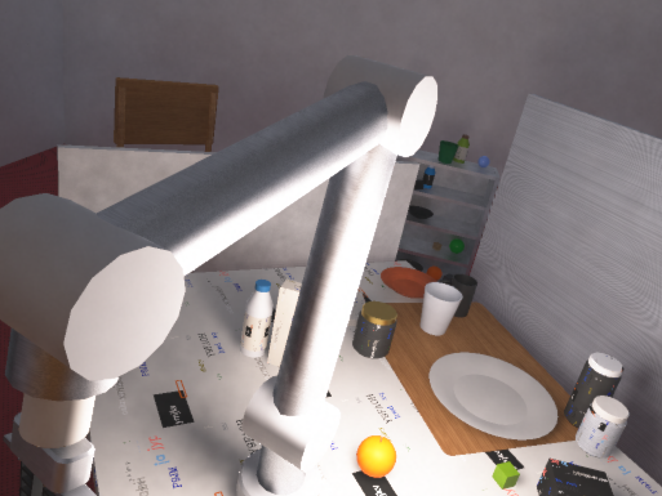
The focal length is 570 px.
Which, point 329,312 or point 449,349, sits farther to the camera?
point 449,349

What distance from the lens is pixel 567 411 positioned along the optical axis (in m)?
1.16

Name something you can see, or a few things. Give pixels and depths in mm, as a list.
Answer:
- cube (506,476): 949 mm
- cup (438,308): 1326 mm
- jar (601,427): 1042 mm
- bottle (257,320): 1127 mm

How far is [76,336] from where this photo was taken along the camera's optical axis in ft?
1.13

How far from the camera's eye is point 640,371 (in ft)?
4.49

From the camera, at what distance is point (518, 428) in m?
1.09

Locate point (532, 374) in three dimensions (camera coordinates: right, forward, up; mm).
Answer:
(462, 1290, -290)

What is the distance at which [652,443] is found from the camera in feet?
4.43

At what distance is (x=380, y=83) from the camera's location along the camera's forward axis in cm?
63.2

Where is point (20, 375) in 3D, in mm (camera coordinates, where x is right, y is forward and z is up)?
(-204, 383, -84)

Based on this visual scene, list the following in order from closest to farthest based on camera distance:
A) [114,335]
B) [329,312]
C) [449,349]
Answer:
[114,335] < [329,312] < [449,349]

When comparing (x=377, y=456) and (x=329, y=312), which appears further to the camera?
(x=377, y=456)

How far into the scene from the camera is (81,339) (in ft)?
1.15

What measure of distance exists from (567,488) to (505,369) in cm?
38.6

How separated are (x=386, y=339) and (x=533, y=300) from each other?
2.165ft

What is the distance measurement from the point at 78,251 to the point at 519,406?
1.03 metres

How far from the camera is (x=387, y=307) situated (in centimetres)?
124.1
